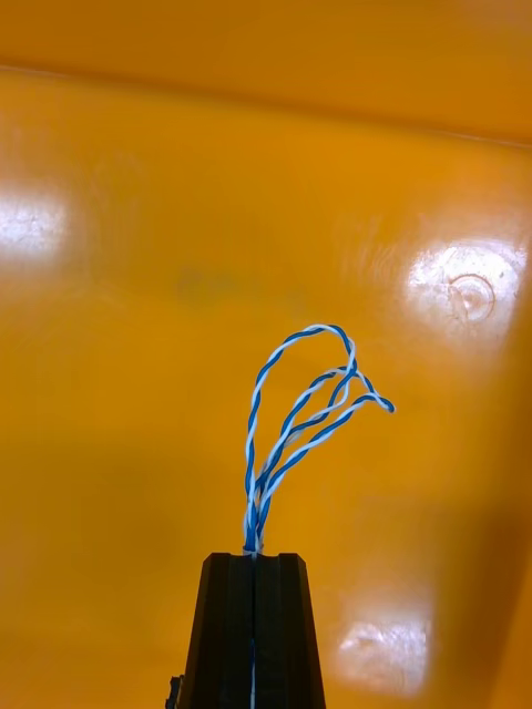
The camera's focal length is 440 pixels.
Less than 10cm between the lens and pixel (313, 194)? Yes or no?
No.
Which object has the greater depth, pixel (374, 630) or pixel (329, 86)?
Pixel (374, 630).
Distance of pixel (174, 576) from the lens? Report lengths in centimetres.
Roughly 17.7cm.
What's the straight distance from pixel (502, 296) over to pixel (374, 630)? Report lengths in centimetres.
Roughly 14.3cm.
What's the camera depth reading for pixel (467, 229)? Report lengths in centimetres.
Roughly 15.7cm.
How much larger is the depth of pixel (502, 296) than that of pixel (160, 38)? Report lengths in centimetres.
Roughly 2.8cm.
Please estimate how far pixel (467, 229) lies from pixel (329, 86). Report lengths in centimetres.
Roughly 6.9cm.
